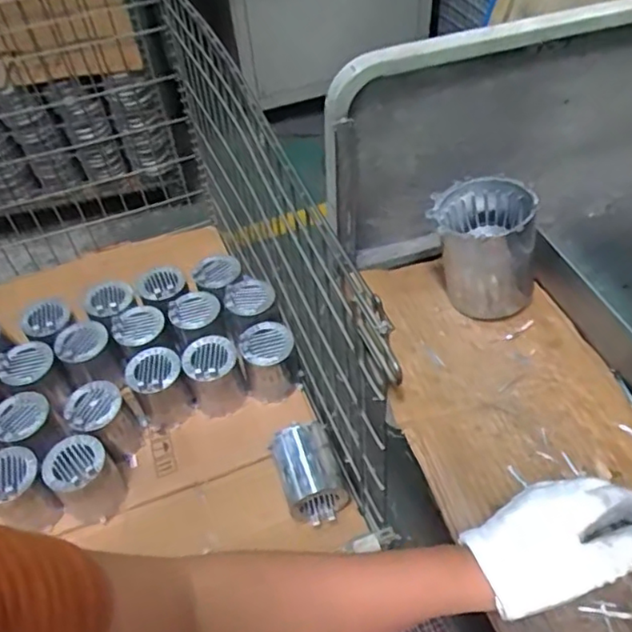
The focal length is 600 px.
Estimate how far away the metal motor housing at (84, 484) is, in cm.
91.0
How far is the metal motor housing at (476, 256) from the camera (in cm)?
60.9
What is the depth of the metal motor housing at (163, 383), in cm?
101.0
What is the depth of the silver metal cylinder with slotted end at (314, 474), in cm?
89.4
